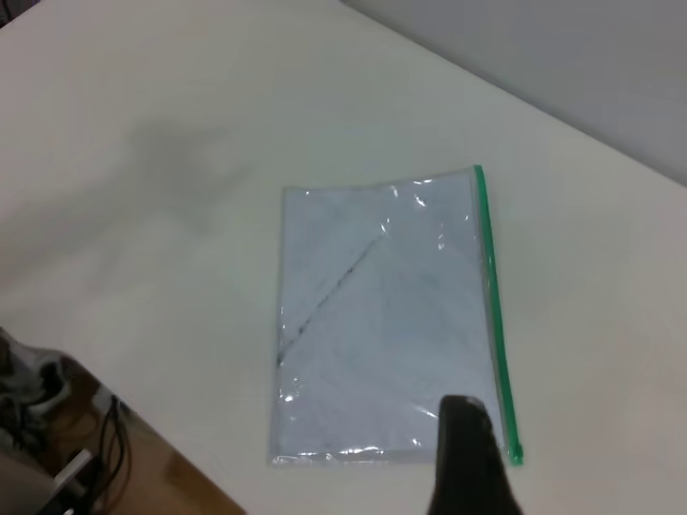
Input: what depth is the zipper near (494, 311) at
A. 58.7in B. 26.9in
Output: B.
Input: Is the spot at (86, 388) farther from the camera than the spot at (25, 23)?
A. No B. Yes
Output: B.
Input: Say the depth of the bag near (376, 323).
A. 231.2in B. 55.0in C. 112.8in D. 26.8in
Output: D.
